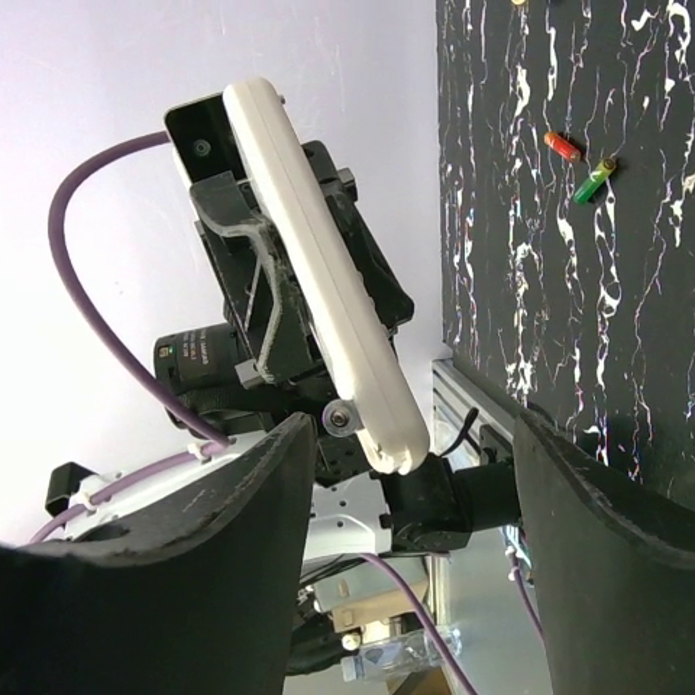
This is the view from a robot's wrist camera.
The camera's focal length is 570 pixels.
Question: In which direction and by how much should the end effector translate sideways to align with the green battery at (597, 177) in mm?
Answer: right by 121 mm

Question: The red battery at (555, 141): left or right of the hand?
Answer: right

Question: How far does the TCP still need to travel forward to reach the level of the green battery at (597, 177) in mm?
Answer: 259 mm

